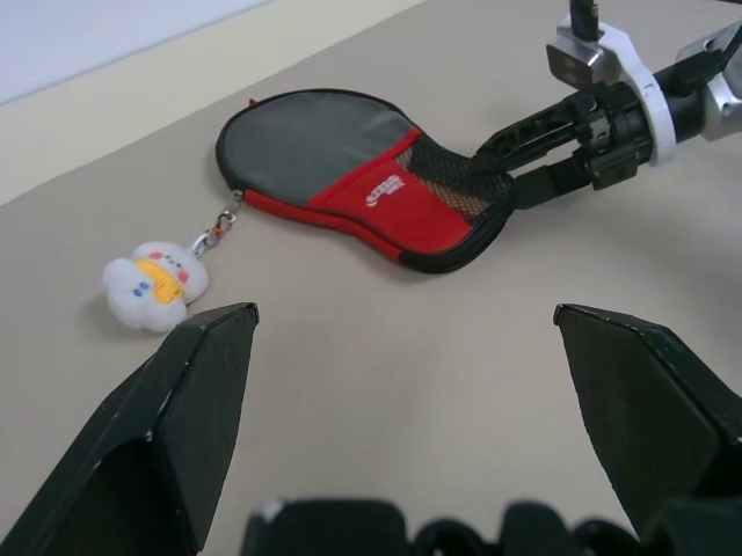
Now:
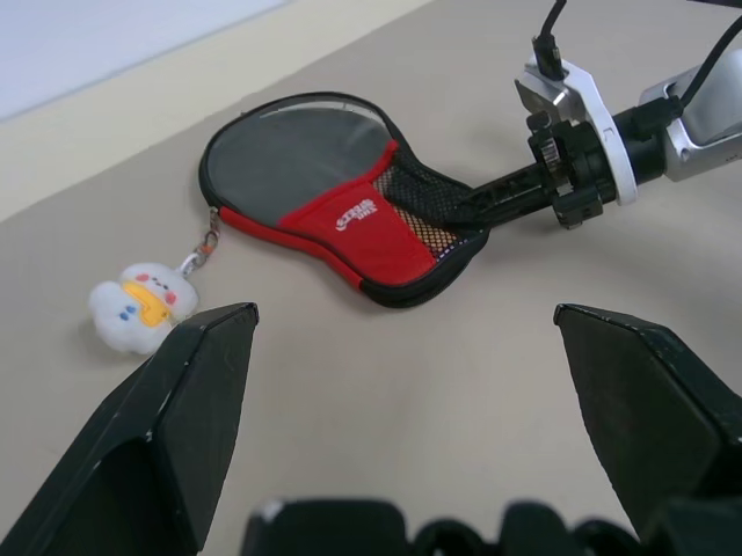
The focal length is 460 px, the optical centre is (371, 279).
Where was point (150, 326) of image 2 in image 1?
[163, 303]
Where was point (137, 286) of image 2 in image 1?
[150, 264]
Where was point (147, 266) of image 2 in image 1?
[160, 245]
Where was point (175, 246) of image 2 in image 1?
[184, 226]
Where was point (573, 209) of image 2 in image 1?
moved
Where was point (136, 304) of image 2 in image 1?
[149, 280]
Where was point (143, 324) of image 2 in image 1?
[156, 301]
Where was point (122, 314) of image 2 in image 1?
[135, 291]
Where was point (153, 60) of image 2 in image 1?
[162, 45]
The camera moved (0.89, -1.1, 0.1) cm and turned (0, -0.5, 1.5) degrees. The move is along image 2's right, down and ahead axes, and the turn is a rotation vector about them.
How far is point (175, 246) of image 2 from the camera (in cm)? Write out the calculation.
In image 1: (184, 226)
Lens distortion: small
Corrected for the turn = (184, 226) rotated by (0, 0.5, -1.5) degrees = (187, 231)
Disparity in y = 231 - 246 = -15 px
Pixels from centre = 231 - 279 = -48 px
Depth = (focal length · move down - pixels from centre · move ahead) / disparity = (460 · (-1.1) - (-48) · 0.1) / (-15) = (-506 - (-4.8)) / (-15) = -501.2 / (-15) = 33.4 cm
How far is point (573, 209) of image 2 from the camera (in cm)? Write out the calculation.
In image 1: it moved, so can't triangulate
Estimated depth ≈ 27.0 cm
